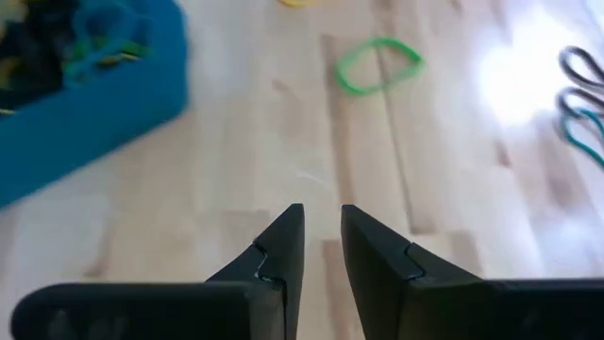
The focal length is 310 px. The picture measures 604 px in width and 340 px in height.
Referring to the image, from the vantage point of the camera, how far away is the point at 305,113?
0.694 feet

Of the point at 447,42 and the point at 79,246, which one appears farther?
the point at 447,42

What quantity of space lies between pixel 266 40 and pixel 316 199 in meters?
0.12

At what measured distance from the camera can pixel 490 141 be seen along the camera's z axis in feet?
0.74

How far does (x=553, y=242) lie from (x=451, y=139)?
9.5 centimetres

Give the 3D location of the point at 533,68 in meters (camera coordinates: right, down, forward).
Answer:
(0.198, -0.085, 0.258)

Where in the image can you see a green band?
(378,64)

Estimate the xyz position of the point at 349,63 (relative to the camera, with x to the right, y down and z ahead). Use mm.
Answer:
(38, -79, 231)

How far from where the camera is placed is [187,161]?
0.19 metres

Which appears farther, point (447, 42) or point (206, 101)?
point (447, 42)

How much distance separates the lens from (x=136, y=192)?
0.18 metres

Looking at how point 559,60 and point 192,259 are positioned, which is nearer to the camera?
point 192,259

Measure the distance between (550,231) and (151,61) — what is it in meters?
0.26

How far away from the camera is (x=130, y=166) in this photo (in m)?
0.18

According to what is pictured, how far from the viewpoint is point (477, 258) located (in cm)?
19.4

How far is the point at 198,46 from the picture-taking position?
0.714 ft

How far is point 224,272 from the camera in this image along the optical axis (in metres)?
0.06

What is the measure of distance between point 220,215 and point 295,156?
0.196ft
